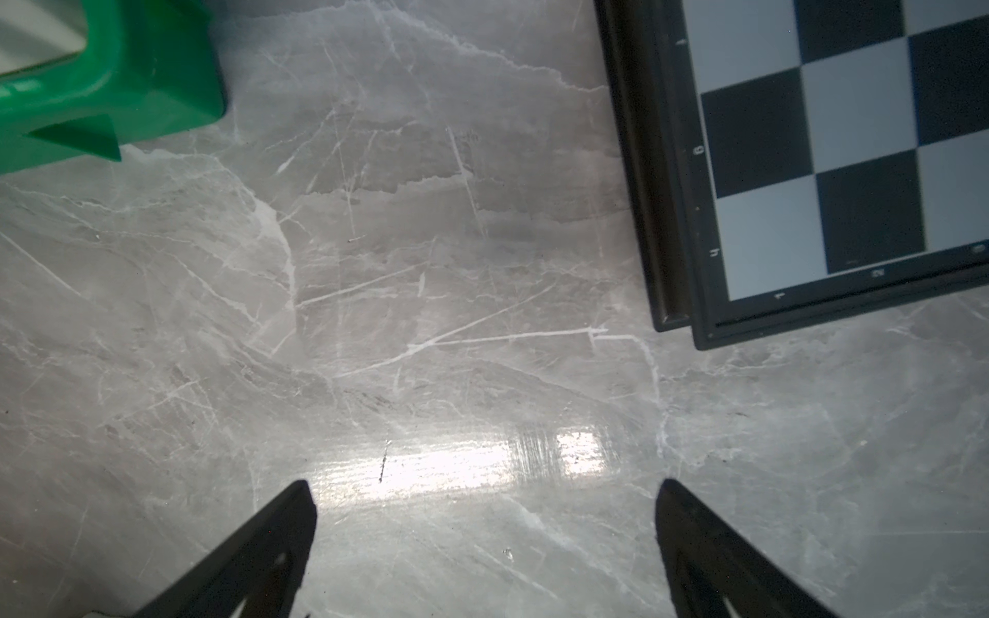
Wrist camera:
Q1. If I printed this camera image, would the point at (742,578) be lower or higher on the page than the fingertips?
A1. lower

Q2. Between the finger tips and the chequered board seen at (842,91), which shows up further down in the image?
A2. the finger tips

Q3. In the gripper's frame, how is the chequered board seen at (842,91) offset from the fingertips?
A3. right by 12.6 centimeters, then up by 9.6 centimeters, then forward by 7.9 centimeters

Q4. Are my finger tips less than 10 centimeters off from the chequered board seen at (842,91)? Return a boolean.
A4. false

